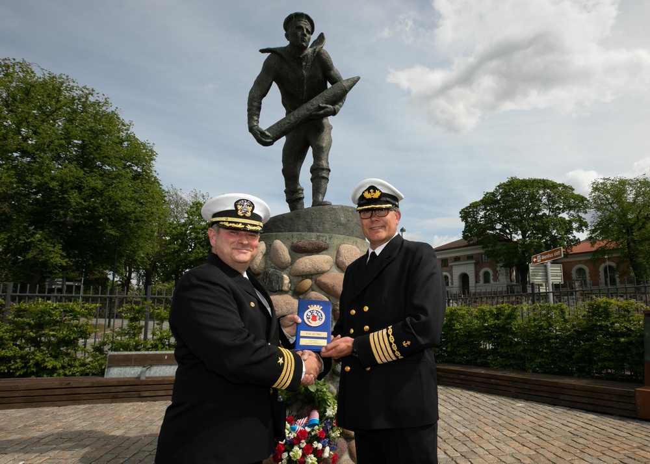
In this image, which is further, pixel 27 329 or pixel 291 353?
pixel 27 329

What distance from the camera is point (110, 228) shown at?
2472 cm

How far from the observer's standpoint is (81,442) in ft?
16.5

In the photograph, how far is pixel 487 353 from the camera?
347 inches

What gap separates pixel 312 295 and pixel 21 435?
4311 millimetres

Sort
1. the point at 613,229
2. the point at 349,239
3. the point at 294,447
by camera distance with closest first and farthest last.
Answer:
the point at 294,447 → the point at 349,239 → the point at 613,229

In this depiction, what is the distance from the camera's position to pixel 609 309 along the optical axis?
23.4 ft

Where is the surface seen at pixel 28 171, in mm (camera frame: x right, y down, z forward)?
(-15559, -3194, 22250)

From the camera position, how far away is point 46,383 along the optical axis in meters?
6.87

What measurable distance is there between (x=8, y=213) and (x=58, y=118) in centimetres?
623

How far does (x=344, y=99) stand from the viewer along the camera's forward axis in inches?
190

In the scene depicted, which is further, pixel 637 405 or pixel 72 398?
pixel 72 398

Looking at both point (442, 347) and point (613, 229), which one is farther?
point (613, 229)

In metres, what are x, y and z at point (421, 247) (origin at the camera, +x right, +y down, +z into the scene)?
(0.58, 0.10, 2.54)

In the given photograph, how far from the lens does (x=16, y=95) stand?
2252 cm

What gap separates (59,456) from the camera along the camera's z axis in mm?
4570

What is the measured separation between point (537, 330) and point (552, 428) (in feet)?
8.64

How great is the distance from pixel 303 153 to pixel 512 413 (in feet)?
16.2

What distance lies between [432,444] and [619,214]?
46.9 metres

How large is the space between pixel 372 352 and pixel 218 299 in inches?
33.5

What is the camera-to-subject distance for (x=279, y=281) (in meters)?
4.08

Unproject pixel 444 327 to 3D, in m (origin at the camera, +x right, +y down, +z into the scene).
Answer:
(2.73, 2.18, 9.64)

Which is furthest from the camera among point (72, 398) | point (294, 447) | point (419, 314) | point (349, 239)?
point (72, 398)
